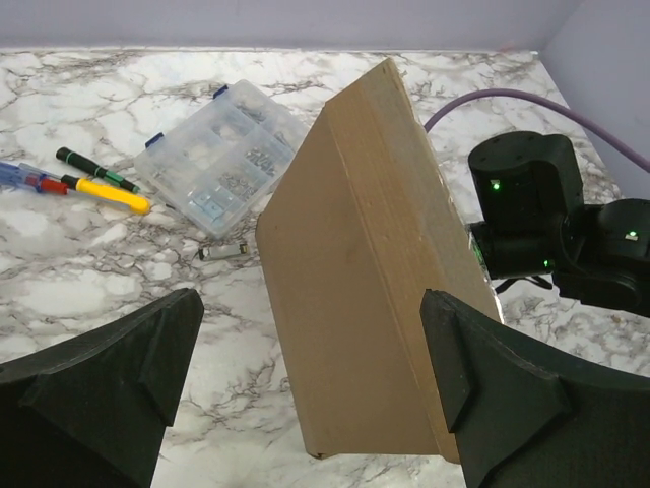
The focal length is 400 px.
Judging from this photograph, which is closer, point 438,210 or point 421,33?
point 438,210

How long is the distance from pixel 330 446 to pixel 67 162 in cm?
43.6

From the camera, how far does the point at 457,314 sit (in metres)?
0.114

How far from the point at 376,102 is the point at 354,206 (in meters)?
0.077

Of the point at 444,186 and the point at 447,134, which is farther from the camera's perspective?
the point at 447,134

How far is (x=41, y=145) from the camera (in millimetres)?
479

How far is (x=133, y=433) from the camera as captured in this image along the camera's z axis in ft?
0.325

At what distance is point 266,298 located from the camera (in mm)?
480

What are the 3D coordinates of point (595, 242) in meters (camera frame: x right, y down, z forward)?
(0.199, -0.005, 0.294)

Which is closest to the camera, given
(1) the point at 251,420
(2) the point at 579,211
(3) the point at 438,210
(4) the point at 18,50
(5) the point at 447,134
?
(3) the point at 438,210

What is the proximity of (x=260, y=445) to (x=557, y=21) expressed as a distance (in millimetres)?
941

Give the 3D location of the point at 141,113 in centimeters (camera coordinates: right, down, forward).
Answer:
(-25.3, -18.4, 53.6)

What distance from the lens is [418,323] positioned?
0.233m

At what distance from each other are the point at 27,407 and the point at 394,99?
0.867ft

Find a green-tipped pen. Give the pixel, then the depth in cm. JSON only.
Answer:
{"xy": [96, 168], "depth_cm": 47.4}

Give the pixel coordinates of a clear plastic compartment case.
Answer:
(218, 157)

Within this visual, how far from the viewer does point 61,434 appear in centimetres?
7.3

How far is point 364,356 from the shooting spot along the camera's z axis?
0.281 metres

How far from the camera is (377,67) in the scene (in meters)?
0.285
